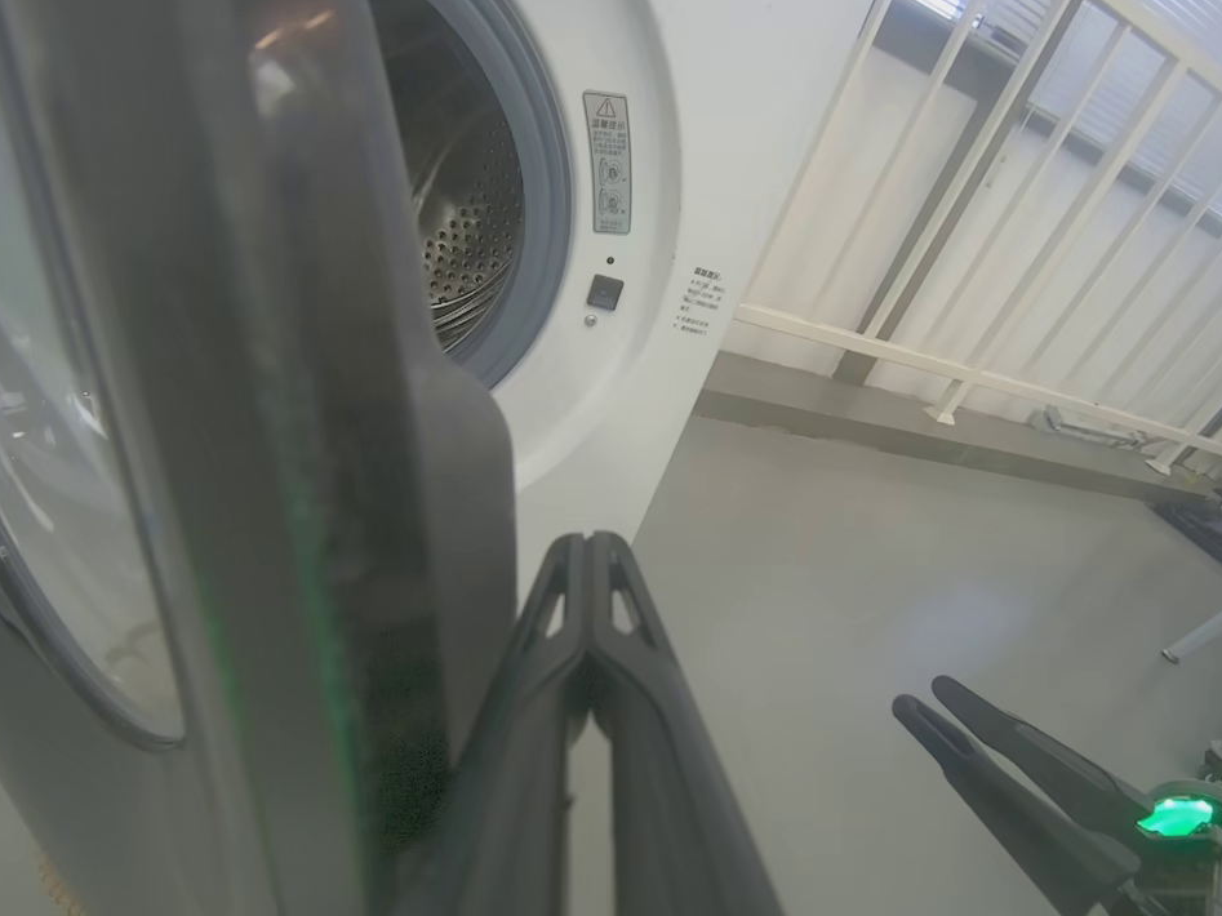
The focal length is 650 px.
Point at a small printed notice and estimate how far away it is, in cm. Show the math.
Pixel: (701, 298)
Opposite edges: (693, 334), (714, 271)
Size in the image = √((714 − 693)² + (334 − 271)²) = 66 px
True size ≈ 4.4 cm
Distance from the camera = focal length × true size ÷ size in the image = 650 × 4.4 ÷ 66 = 43.3 cm
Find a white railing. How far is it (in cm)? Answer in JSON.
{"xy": [1085, 333], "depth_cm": 148.7}
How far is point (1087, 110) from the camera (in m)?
1.175
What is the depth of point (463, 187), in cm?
40.1
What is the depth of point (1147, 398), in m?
1.666
